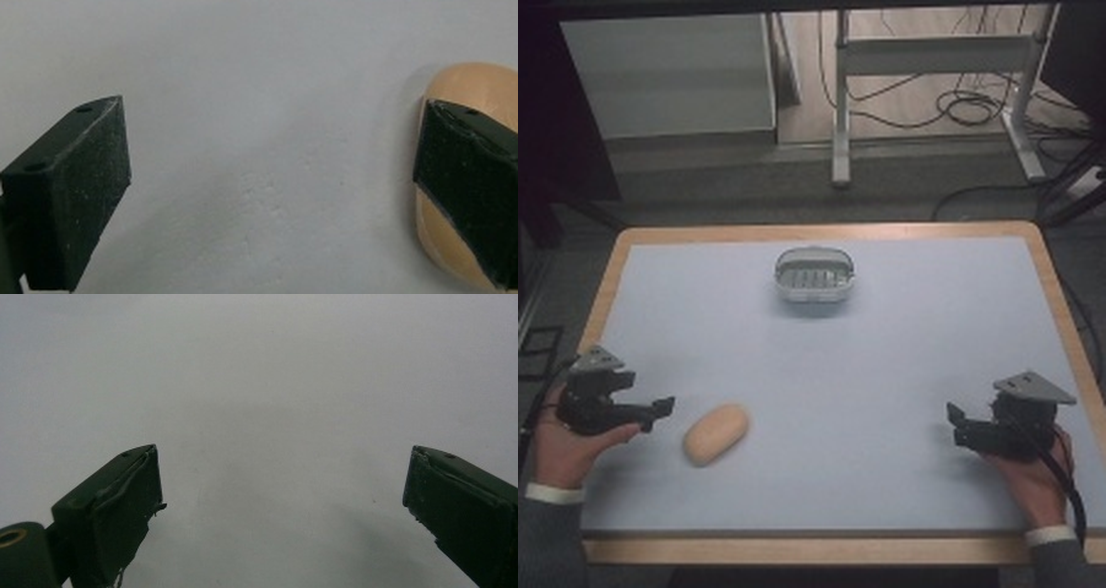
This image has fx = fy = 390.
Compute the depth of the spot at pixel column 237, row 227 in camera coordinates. 14 cm
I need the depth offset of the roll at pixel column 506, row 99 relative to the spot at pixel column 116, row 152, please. 6 cm
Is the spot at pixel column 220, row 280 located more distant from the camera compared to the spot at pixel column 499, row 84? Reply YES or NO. NO
